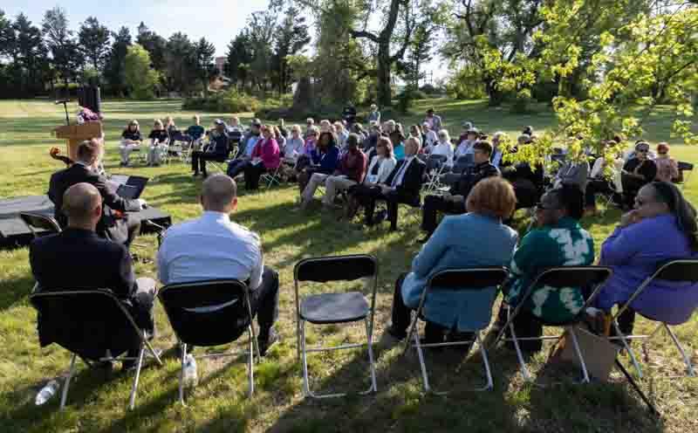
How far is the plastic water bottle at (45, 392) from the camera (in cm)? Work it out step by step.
Opposite edges: (34, 404), (58, 381)
Actual span ≈ 22.3 cm
Span in pixels = sqrt((58 - 34)^2 + (404 - 381)^2) = 33 px
Focal length ≈ 480 px
Depth = focal length * actual span / span in pixels = 480 * 22.3 / 33 = 324.4 cm
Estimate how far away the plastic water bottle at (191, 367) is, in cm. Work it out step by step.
Opposite edges: (190, 353), (190, 386)
Actual span ≈ 23.1 cm
Span in pixels = 386 - 353 = 33 px
Depth = focal length * actual span / span in pixels = 480 * 23.1 / 33 = 336.0 cm
